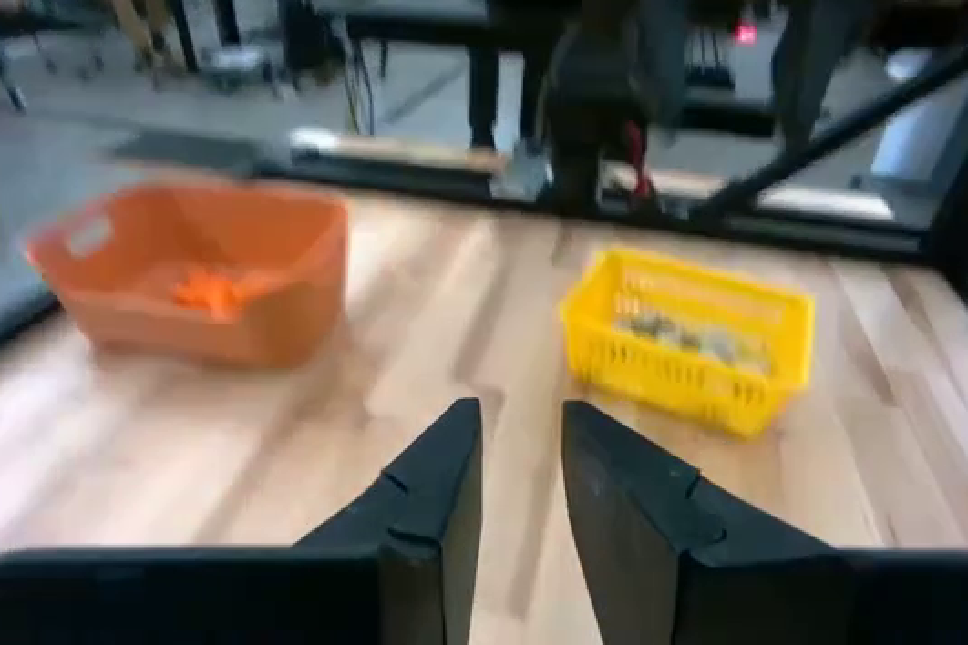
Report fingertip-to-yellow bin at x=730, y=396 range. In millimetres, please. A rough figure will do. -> 290 millimetres
